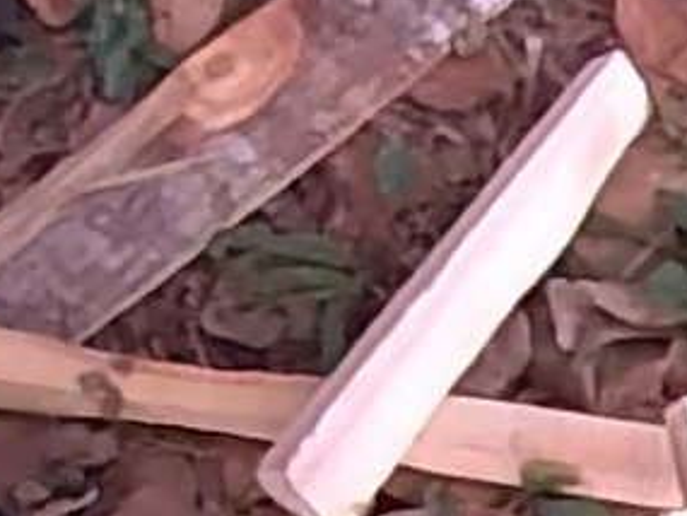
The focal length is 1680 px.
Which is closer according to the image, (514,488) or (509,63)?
(514,488)

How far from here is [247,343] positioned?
89.6cm

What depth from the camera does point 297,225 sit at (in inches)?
36.73

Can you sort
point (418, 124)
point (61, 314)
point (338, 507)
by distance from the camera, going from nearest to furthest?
1. point (338, 507)
2. point (61, 314)
3. point (418, 124)

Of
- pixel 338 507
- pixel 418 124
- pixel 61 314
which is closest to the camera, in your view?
pixel 338 507

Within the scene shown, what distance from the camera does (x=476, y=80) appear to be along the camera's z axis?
3.237 ft

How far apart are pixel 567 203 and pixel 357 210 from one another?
11.7 centimetres

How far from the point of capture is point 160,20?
0.969 m

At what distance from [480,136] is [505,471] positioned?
218mm

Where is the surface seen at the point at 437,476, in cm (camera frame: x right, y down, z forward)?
(4.8, 11.1, 85.5)

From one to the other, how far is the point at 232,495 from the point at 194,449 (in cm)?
3.1

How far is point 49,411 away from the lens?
2.742ft

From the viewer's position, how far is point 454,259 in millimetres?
890

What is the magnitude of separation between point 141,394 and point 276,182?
6.32 inches

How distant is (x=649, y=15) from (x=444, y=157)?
16.2 cm

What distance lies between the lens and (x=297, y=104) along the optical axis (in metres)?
0.948

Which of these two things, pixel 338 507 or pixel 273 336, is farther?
pixel 273 336

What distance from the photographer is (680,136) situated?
97.0 centimetres

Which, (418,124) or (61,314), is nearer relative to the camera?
(61,314)

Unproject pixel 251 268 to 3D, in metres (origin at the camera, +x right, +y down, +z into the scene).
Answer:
(-0.050, 0.006, 0.913)

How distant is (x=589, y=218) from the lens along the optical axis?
0.945 m

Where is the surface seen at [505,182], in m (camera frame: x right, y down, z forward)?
(0.089, -0.042, 0.931)

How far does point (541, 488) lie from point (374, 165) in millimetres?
214
